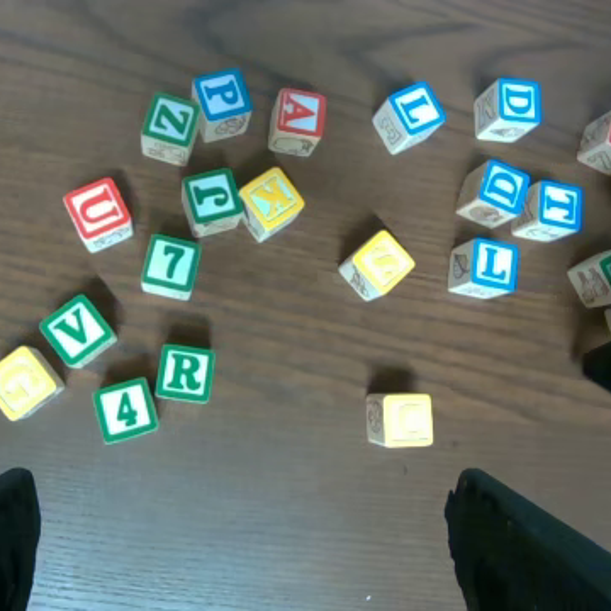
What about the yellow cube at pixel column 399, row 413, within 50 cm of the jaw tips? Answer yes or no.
yes
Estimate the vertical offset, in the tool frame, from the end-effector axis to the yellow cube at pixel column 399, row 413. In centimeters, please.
down by 12.7
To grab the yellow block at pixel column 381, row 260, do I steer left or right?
right
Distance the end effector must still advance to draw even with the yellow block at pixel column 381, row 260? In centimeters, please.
24.3
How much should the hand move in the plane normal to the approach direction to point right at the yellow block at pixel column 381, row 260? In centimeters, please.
right by 8.6 and down by 5.1
